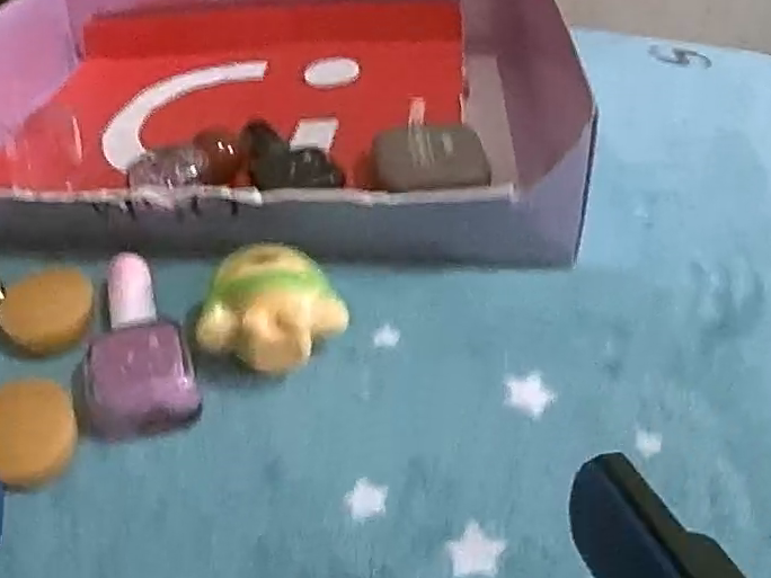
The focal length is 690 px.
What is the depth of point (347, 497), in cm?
18.7
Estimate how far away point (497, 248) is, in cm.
24.6
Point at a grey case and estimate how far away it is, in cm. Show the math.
Location: (427, 156)
Edges: (373, 161), (484, 152)
Span in the image = √((484 - 373)² + (161 - 152)²) = 111 px
Actual span ≈ 4.7 cm
Distance = focal length × actual span / span in the image = 690 × 4.7 / 111 = 29.2 cm
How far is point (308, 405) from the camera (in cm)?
21.5
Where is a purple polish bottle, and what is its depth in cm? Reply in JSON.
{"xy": [138, 370], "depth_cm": 21.0}
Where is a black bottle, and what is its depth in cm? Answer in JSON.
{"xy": [287, 162], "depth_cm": 28.5}
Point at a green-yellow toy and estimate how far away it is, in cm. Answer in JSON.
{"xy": [269, 314], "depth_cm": 20.7}
